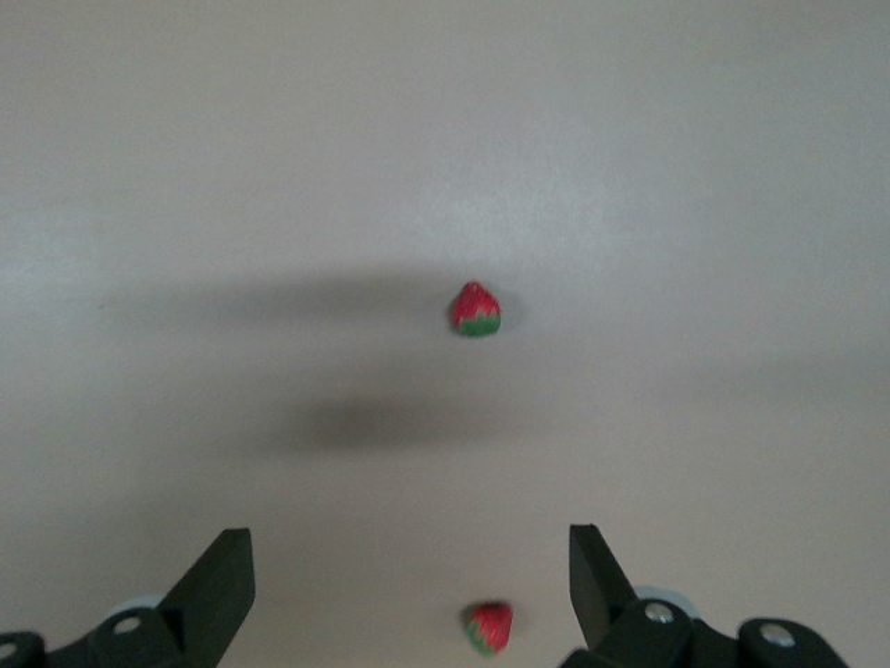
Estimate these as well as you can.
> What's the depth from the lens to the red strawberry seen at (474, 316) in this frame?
34.5 centimeters
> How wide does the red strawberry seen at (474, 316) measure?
3.1 centimeters
